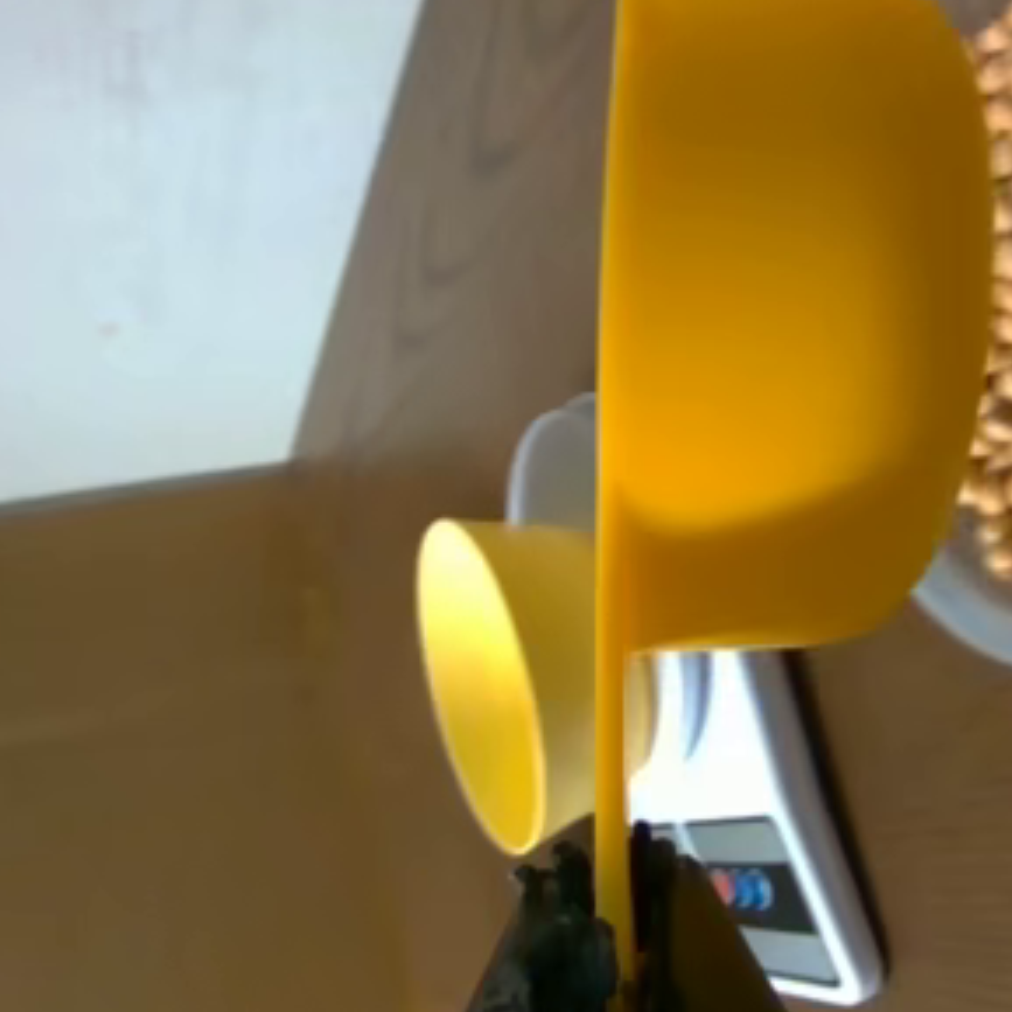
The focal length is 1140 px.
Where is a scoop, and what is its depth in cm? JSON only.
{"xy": [793, 173], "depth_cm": 9.0}
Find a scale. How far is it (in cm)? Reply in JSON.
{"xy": [723, 793], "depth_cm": 37.4}
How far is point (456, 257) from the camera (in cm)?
59.4
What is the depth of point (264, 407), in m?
1.041
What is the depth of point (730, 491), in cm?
9.4
